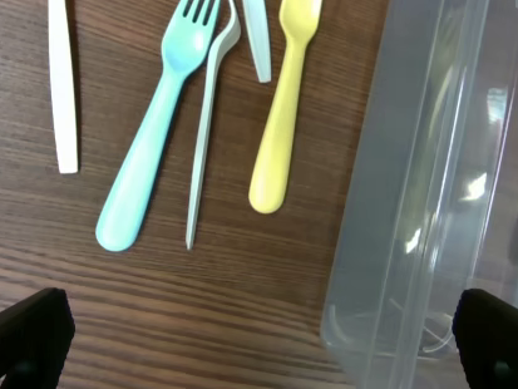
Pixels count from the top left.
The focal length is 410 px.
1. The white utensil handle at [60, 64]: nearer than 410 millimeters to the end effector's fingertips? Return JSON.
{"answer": true}
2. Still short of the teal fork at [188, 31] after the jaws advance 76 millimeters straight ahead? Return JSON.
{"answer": true}
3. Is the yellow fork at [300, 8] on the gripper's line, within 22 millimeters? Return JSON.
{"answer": false}
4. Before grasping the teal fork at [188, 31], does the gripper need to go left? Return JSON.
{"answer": true}
